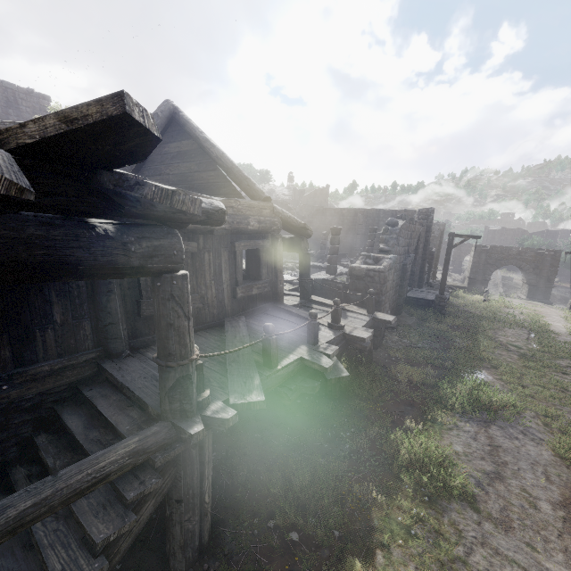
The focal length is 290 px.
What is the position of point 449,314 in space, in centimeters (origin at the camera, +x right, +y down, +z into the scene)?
(975, 173, 1700)

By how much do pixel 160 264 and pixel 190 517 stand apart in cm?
323

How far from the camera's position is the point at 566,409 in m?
7.68

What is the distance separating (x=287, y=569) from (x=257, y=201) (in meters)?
7.12

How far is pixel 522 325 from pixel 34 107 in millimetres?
34534

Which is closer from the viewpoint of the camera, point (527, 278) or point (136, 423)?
point (136, 423)

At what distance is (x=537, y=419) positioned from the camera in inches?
279

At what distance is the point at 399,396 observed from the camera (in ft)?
26.5

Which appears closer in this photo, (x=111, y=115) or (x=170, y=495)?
(x=111, y=115)

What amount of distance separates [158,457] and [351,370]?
6465 millimetres

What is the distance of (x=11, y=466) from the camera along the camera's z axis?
12.5ft

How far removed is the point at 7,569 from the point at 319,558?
11.8ft

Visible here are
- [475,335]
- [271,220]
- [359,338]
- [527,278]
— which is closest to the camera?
[359,338]

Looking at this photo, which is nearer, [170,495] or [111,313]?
[170,495]

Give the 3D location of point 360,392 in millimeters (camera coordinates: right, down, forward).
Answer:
(2089, 2954, 7910)

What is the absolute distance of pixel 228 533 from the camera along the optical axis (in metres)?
4.23

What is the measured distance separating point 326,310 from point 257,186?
14.7 ft

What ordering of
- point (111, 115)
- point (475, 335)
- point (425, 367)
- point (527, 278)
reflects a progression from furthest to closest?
1. point (527, 278)
2. point (475, 335)
3. point (425, 367)
4. point (111, 115)

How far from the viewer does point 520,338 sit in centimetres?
1310

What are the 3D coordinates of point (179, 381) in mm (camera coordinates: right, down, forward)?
(-1260, 1143, 3402)

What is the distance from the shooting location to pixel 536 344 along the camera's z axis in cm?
1215

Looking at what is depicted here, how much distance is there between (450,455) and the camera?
5379mm

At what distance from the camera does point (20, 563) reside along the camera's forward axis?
9.54 ft
